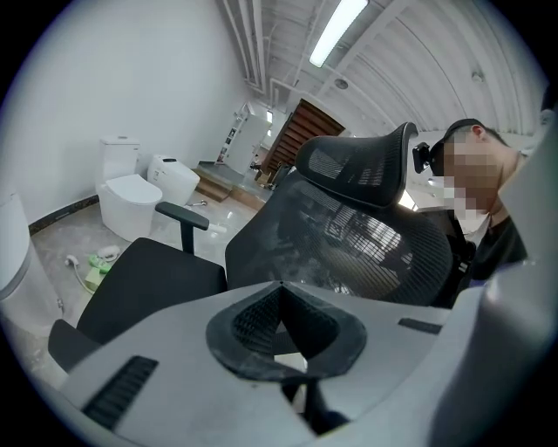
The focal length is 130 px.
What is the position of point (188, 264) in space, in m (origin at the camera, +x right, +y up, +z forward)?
(-0.399, -0.196, 0.493)

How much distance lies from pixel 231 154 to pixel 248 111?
1526mm

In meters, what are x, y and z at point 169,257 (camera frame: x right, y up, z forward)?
(-0.469, -0.165, 0.452)

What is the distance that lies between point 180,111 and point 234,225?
1.845 meters

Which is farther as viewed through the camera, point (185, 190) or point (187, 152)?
point (187, 152)

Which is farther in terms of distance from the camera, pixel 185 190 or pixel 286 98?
pixel 286 98

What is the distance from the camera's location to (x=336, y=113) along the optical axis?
7.250 feet

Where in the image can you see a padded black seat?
(147,279)

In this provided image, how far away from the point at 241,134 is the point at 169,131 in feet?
9.746

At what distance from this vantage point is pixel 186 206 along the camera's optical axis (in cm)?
146.0

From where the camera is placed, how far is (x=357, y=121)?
86.29 inches

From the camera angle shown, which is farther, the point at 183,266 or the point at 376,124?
the point at 376,124

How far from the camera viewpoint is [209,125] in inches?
83.66

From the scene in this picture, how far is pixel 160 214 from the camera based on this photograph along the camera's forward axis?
1193 millimetres

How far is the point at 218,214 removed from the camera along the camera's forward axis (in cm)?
188.2

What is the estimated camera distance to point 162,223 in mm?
1110

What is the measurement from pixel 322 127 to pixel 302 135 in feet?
2.146

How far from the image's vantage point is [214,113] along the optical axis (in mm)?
1992
